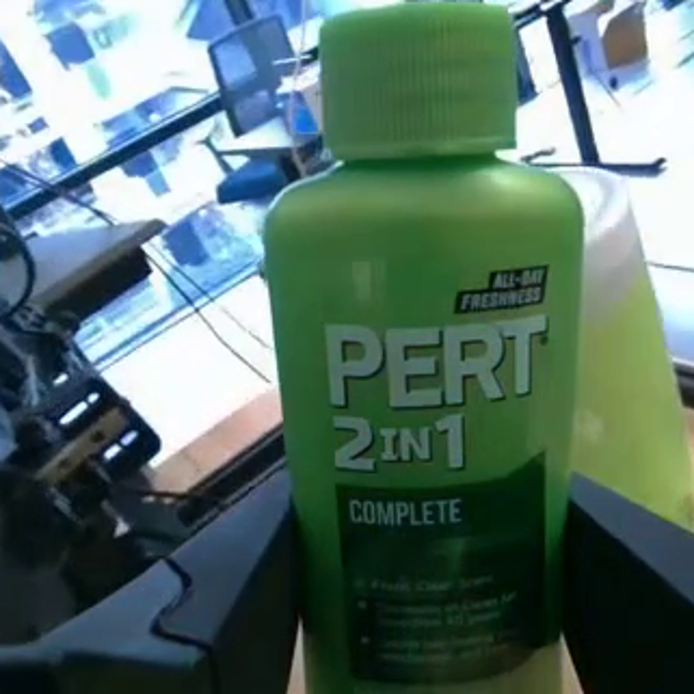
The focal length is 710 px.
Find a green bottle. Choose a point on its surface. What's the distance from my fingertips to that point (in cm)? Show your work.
Where the fingertips would meet: at (433, 495), depth ≈ 10.9 cm
Green bottle: at (422, 243), depth ≈ 7.5 cm
Ahead = object depth − fingertip depth = 7.5 − 10.9 = -3.4 cm
Right of the fingertips ≈ -0.4 cm
Down from the fingertips ≈ -3.3 cm
Total distance = √(ahead² + right² + down²) = √((-3.4)² + (-0.4)² + (-3.3)²) = 4.8 cm
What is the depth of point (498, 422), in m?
0.081
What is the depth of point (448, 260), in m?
0.076
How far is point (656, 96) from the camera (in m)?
3.637
